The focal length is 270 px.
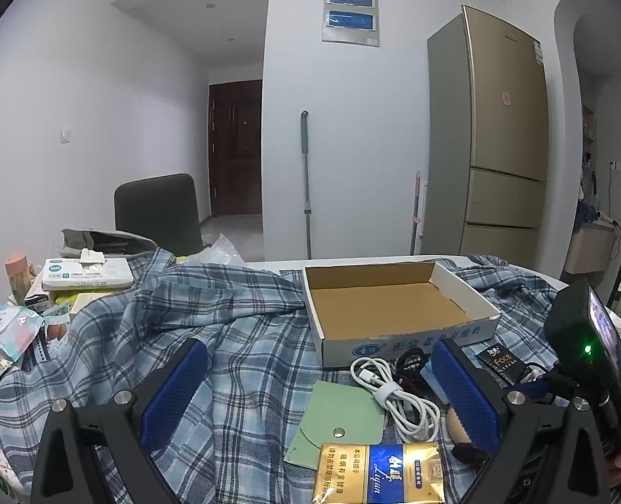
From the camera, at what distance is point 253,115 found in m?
3.615

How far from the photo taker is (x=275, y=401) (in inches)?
8.37

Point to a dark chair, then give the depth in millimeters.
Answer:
(159, 212), 927 millimeters

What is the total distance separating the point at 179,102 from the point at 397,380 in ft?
11.588

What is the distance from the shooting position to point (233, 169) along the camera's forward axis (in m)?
3.907

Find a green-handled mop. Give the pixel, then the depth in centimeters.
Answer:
(306,177), 142.5 centimeters

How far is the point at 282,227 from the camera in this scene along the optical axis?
5.027 feet

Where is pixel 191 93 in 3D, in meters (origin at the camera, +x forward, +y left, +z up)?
(2.935, 1.621, 2.164)

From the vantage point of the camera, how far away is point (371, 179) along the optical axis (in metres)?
1.452

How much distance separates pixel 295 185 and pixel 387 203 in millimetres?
534

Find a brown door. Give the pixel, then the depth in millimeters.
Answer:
(235, 148), 3796 millimeters

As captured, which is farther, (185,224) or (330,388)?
(185,224)

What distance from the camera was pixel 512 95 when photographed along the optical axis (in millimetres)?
809

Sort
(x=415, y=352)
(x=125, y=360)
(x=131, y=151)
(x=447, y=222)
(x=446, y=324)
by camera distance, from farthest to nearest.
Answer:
1. (x=131, y=151)
2. (x=447, y=222)
3. (x=446, y=324)
4. (x=415, y=352)
5. (x=125, y=360)

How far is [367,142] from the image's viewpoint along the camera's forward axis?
4.537 ft

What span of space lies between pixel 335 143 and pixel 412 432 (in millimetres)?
1429

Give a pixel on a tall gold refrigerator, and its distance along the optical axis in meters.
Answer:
(502,137), 0.890 meters

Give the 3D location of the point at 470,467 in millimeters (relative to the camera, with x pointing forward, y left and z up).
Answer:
(132, -127, -172)

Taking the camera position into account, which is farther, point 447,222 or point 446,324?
point 447,222

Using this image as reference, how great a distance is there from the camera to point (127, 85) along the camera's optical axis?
1567mm

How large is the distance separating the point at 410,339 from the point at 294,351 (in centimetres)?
13.2
